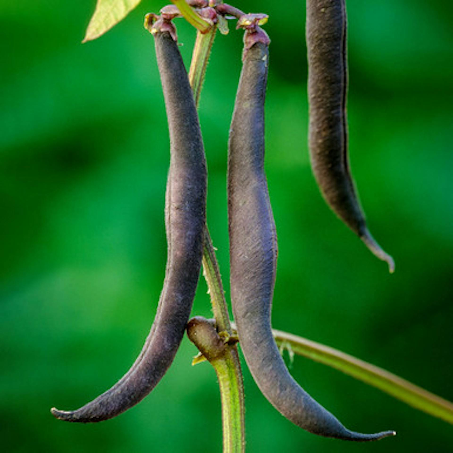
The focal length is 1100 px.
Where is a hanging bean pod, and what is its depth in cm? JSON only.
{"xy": [262, 256], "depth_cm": 24.7}
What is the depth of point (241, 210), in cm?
25.1
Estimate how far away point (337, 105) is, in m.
0.247
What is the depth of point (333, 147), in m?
0.246
